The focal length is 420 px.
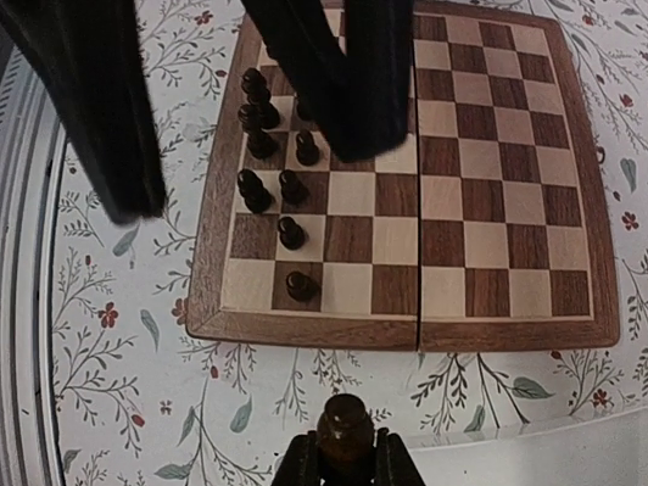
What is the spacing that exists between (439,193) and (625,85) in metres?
0.251

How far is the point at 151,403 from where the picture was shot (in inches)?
10.20

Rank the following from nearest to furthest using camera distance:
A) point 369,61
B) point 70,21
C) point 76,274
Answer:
point 70,21 → point 369,61 → point 76,274

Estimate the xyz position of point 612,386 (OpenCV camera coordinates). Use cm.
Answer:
(20.7, 10.5, 23.8)

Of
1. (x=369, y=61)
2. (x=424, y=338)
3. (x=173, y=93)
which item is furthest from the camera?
(x=173, y=93)

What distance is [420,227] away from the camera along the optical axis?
255 mm

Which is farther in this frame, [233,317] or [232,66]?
[232,66]

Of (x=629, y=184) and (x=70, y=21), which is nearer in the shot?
(x=70, y=21)

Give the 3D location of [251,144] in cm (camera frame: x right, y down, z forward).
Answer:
(-4.8, -6.5, 26.8)

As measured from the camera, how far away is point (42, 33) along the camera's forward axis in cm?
4.9

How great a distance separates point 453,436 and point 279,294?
0.476ft

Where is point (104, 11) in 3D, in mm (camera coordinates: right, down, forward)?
(-24, -25, 36)

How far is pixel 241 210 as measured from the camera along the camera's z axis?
26.7 centimetres

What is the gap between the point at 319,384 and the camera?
25.7 cm

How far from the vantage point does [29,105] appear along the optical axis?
344mm

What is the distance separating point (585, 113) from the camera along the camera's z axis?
0.896 ft

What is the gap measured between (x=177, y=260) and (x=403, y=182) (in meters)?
0.167

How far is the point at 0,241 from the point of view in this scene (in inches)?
11.88

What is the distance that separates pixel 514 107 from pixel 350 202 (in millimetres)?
147

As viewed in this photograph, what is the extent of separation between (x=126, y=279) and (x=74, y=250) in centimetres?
5.9

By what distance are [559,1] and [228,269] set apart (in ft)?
1.383

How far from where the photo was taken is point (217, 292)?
253mm

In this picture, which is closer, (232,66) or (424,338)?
(424,338)
